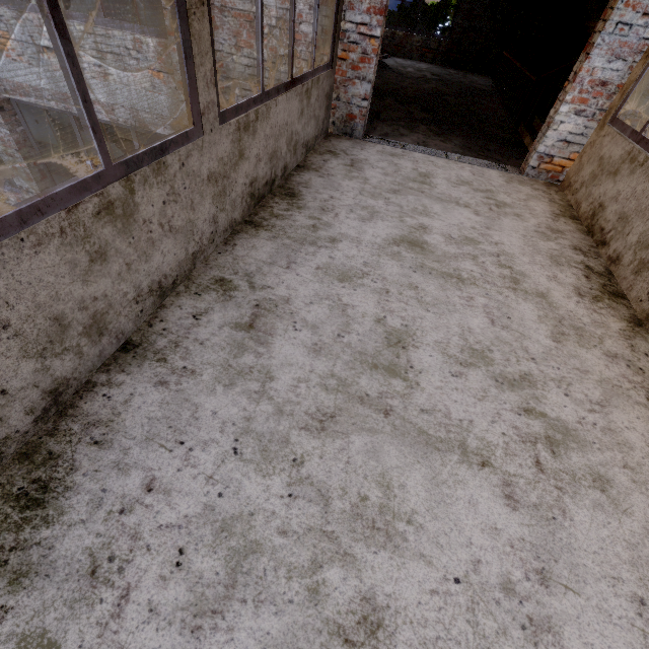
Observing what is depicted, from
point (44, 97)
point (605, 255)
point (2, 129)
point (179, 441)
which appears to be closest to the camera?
point (179, 441)

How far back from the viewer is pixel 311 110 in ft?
12.9

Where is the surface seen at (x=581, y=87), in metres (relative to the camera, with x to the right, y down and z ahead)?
(3.08, -2.84, 3.89)

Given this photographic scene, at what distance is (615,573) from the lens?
53.8 inches

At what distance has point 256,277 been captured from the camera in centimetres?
241

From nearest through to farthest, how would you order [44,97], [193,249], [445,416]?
[445,416], [193,249], [44,97]

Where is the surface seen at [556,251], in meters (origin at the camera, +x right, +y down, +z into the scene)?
(2.31, -0.72, 3.23)

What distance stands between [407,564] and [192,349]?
4.91ft

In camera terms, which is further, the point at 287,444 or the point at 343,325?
the point at 343,325

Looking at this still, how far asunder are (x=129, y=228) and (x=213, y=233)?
87 centimetres

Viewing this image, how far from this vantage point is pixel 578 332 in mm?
2424

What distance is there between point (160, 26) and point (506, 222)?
42.0ft

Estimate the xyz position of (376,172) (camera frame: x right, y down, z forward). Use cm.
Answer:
(66, -191, 409)

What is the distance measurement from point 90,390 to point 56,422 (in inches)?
7.4

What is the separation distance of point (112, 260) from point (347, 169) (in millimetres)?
3203

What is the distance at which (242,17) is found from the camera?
4.31 meters

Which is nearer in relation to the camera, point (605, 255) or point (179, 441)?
point (179, 441)

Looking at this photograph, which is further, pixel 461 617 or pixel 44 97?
pixel 44 97

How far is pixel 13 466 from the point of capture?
4.50ft

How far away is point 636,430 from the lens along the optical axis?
1.88 metres

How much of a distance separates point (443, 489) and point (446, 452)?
0.61 ft

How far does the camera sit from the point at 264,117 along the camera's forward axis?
278 centimetres

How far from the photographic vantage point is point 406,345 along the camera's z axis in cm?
212
